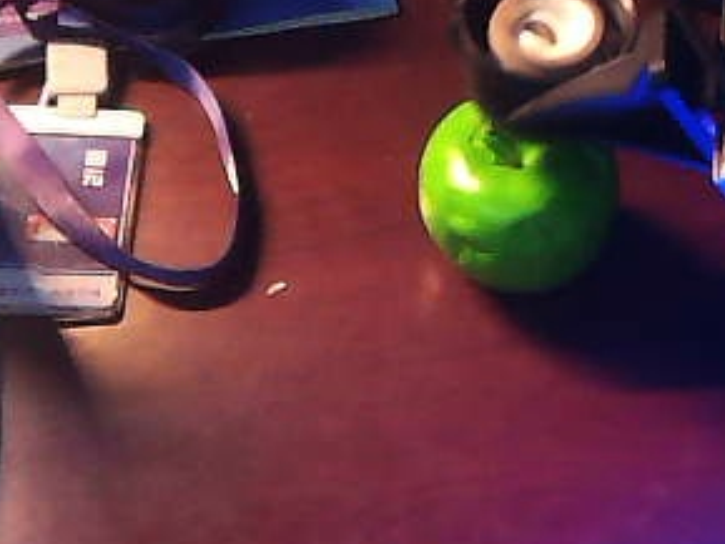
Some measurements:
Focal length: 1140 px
Along the viewing direction, how far away is the lanyard at [56, 201] in cm?
=> 50.7 cm
Give me the depth of the black thermos bottle cap at [543, 31]. Give it in cm.
=> 39.7 cm
Of the two, point [482, 532] and point [299, 174], which is closest to the camera?
=> Point [482, 532]
What's the camera depth reading for point [154, 121] in cm?
=> 54.0 cm
Is point [610, 201] at less than 20 cm from the camera? (yes/no)
=> No
